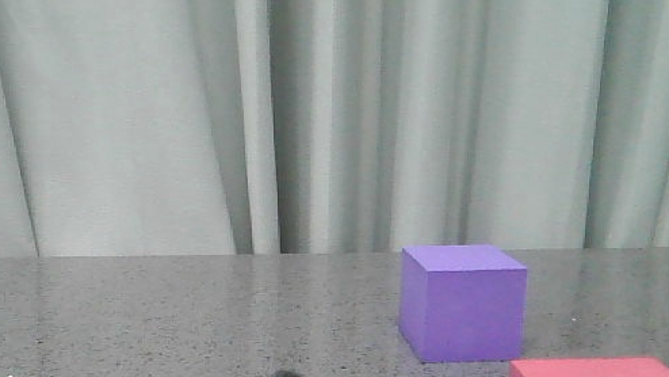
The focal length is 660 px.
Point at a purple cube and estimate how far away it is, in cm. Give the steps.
Position in the image: (463, 292)
Edge pixels: (401, 303), (524, 303)
Apparent size = 524 - 401 = 123 px
True size ≈ 7.9 cm
Distance = focal length · true size / apparent size = 660 · 7.9 / 123 = 42.4 cm
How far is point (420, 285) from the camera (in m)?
0.412
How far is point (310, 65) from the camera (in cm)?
63.7
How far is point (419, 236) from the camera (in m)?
0.678
